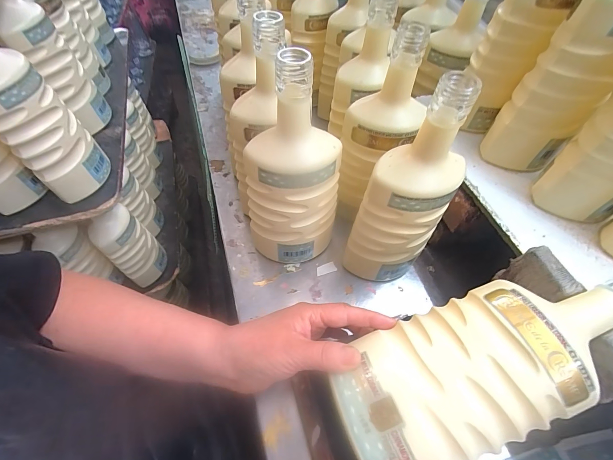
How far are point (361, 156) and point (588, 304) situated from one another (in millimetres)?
247

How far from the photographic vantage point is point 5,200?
408 millimetres

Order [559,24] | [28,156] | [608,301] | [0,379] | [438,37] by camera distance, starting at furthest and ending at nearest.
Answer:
1. [438,37]
2. [28,156]
3. [559,24]
4. [608,301]
5. [0,379]

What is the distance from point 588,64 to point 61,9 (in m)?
0.695

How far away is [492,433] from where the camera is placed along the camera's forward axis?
0.679 ft

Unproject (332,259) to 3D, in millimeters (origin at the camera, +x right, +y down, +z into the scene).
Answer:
(36, 41, 419)

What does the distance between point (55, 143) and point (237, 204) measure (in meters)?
0.237

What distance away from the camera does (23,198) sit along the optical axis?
16.66 inches

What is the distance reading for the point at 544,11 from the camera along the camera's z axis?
29.0 centimetres

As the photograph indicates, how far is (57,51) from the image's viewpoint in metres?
0.428

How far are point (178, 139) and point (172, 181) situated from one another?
64.6cm

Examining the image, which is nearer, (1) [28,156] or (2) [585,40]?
(2) [585,40]

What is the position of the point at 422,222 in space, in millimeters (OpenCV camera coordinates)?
(117, -7, 303)

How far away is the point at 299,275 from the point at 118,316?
209mm

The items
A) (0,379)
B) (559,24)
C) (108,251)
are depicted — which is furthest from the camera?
(108,251)

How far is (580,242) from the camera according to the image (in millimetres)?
305

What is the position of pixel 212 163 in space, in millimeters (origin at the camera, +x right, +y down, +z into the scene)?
(-160, -114, 514)

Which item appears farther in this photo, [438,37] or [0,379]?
[438,37]

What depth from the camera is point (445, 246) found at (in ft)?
1.386

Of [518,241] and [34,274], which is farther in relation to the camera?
[518,241]

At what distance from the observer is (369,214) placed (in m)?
0.315

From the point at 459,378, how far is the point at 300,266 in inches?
9.51

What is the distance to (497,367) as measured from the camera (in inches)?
8.07
